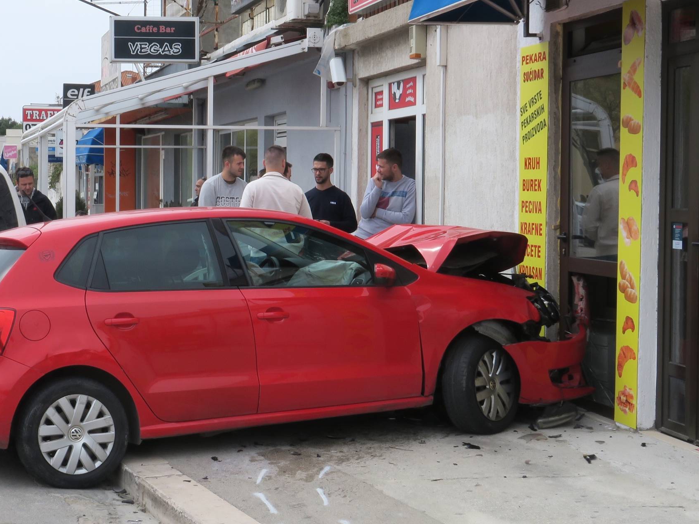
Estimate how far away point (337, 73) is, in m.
12.906
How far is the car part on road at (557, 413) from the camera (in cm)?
716.4
